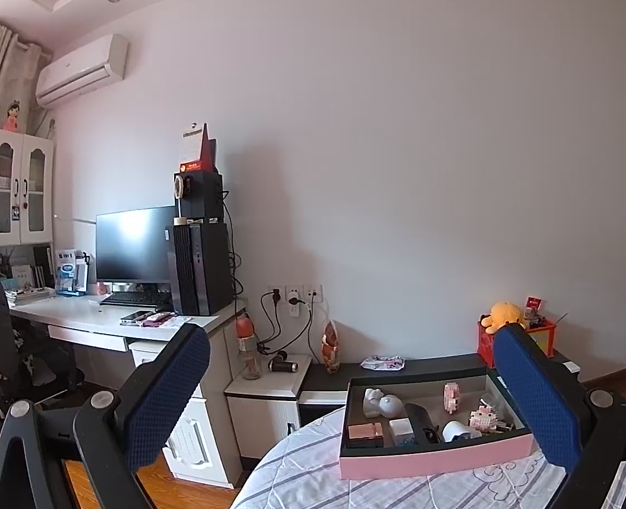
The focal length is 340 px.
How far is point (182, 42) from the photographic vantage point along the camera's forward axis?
164.0 cm

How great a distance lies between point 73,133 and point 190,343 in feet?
8.141

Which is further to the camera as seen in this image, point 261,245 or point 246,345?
point 261,245

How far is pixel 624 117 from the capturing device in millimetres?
1242

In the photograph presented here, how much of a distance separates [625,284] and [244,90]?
2363 mm

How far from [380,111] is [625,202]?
1.478m

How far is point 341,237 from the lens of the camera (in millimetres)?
1558

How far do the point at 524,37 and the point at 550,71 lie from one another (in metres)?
0.238

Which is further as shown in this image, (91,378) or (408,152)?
(91,378)

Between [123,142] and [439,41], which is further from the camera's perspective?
[123,142]

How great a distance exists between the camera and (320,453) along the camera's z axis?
0.485 metres

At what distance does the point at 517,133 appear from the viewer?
54.49 inches

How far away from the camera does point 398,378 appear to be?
631 mm

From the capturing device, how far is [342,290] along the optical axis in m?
1.576

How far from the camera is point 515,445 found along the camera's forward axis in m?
0.375

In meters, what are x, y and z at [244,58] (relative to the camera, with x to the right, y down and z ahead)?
(-0.388, -1.024, 1.581)

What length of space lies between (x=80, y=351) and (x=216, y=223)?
1.489 meters

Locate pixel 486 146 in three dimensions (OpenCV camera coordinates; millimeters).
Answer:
(815, -504, 1419)

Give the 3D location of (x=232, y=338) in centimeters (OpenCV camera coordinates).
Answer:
(-34.1, 35.6, 139.4)

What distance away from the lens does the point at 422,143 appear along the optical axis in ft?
4.817

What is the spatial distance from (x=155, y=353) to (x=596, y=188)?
2.188m
